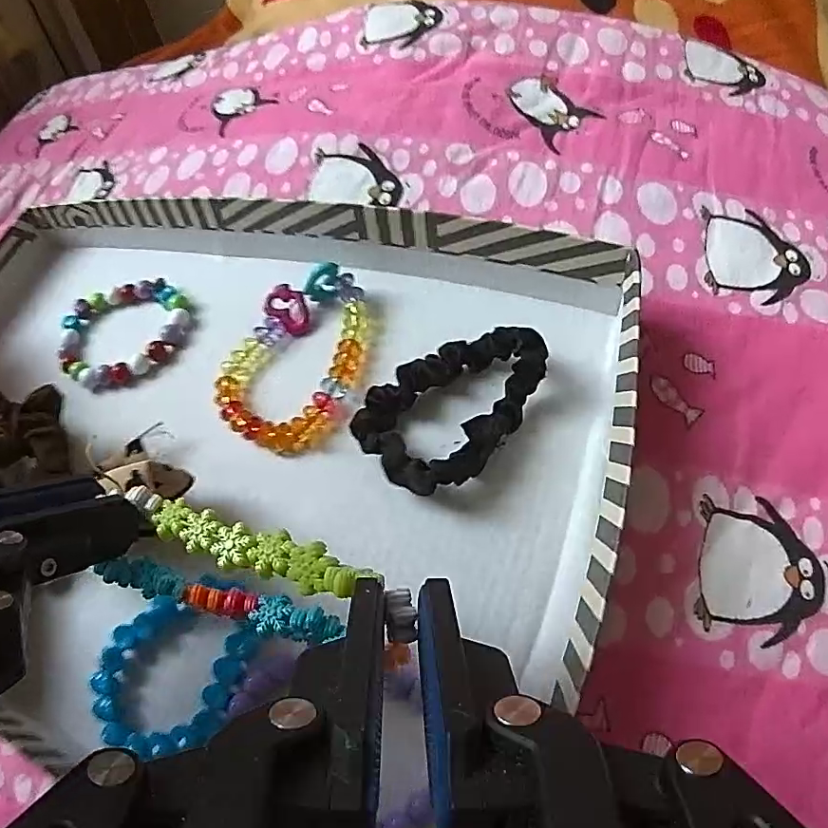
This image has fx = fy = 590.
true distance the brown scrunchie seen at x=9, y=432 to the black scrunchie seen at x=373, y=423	6 inches
